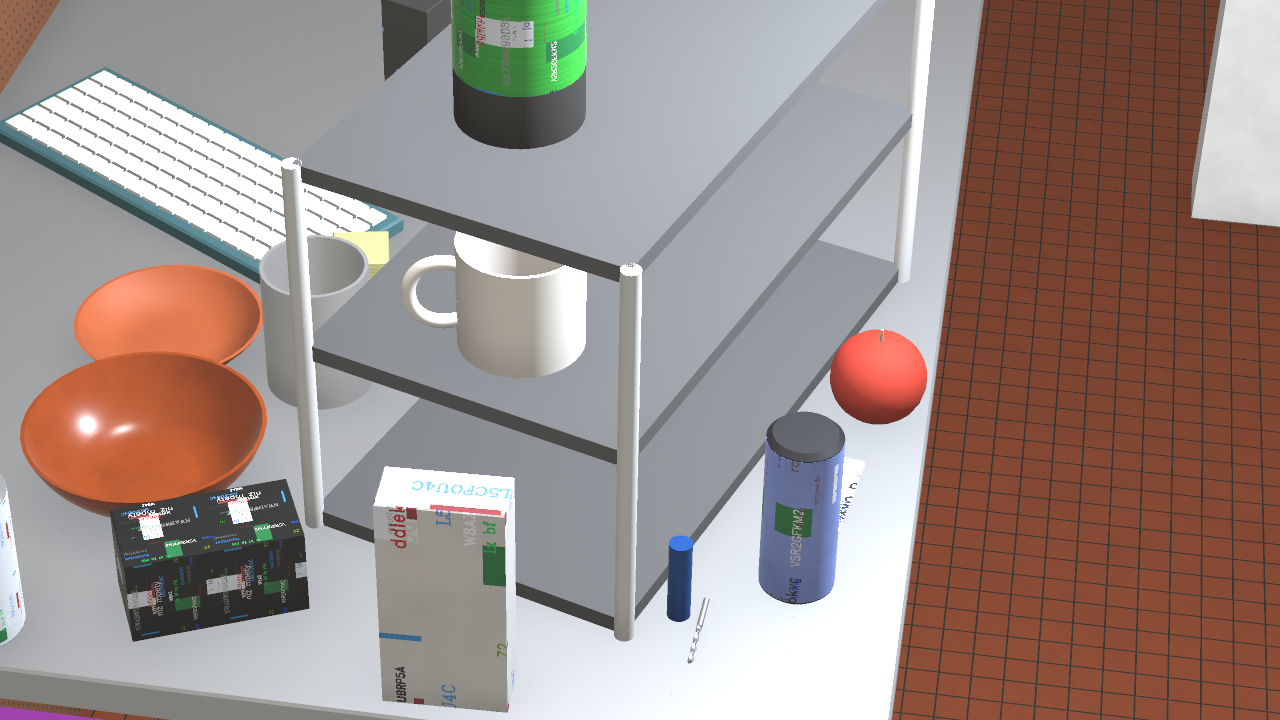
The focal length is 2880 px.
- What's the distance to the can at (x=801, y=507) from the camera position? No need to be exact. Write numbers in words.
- One hundred ninety-three centimetres
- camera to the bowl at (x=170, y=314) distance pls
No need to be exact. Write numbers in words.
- Two hundred twenty-four centimetres
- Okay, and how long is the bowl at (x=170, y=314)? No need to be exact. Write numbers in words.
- Fourteen centimetres
